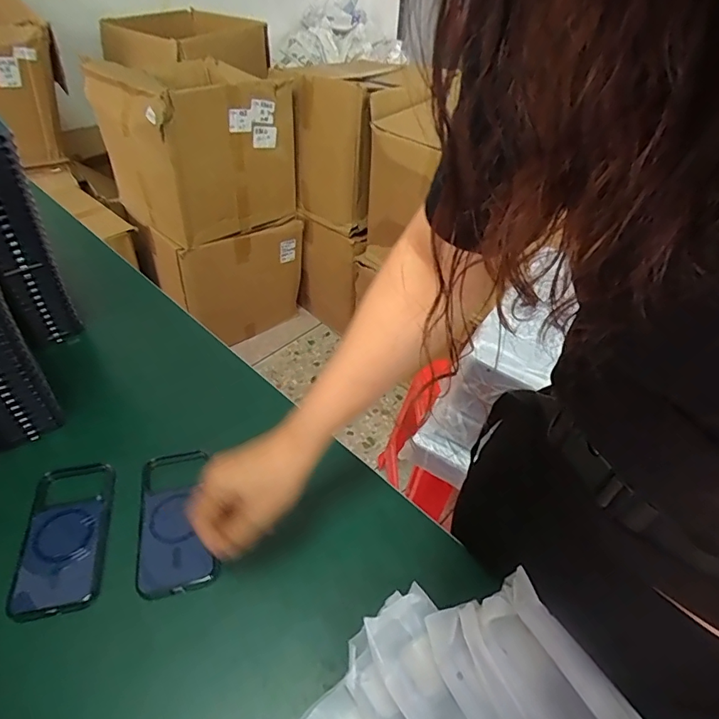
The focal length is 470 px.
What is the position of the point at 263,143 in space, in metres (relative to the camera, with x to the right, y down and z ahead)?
(-0.303, -0.679, 1.487)

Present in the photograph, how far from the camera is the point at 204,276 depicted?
1545mm

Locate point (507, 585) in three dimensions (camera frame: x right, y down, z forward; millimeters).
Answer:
(133, 203, 425)

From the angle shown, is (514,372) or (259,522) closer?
(259,522)

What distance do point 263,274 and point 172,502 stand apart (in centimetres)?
128.9

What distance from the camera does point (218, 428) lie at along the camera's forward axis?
88.6cm

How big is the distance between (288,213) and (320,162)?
0.209 metres

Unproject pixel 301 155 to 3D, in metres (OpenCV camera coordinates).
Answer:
(-0.190, -0.670, 1.551)

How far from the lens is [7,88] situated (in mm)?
1532

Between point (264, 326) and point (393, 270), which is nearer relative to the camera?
point (393, 270)

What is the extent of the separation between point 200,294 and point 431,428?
1.029 meters

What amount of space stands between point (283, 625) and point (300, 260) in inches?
56.91

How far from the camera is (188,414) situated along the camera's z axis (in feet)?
2.768

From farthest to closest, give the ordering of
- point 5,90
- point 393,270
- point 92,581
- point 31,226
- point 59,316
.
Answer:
point 5,90 → point 59,316 → point 31,226 → point 92,581 → point 393,270

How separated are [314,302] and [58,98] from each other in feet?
3.880

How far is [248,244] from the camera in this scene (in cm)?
158.1

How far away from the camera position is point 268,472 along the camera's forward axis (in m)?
0.400

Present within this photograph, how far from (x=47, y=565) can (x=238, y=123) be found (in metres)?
1.281

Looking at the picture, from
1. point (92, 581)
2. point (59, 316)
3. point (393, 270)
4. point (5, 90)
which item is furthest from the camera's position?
point (5, 90)

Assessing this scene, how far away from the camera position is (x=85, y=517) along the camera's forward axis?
1.601ft

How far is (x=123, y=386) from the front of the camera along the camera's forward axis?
764 millimetres

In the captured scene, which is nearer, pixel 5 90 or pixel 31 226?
pixel 31 226

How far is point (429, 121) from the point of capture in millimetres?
1276
